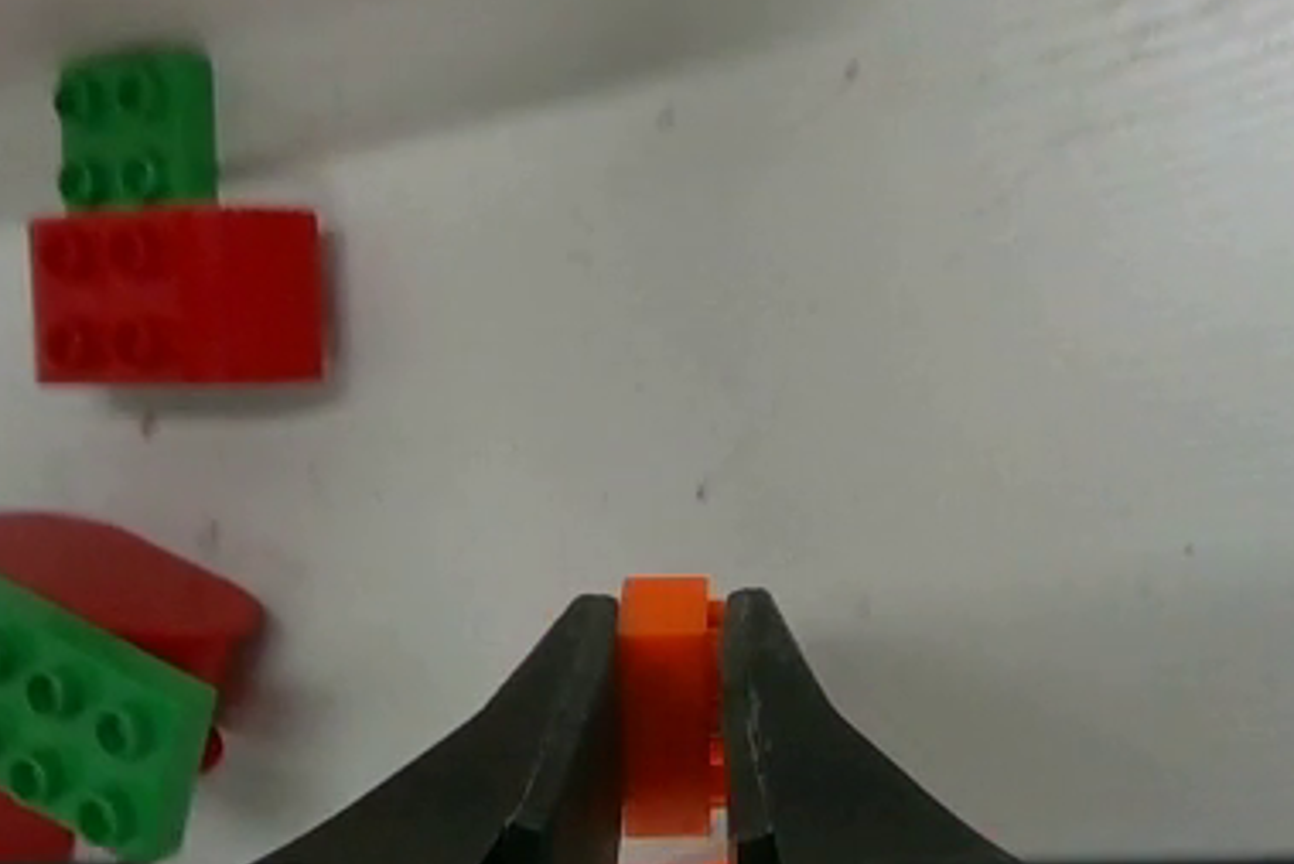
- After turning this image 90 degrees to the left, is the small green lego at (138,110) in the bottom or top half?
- Bottom
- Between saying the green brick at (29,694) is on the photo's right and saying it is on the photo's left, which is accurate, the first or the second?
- The second
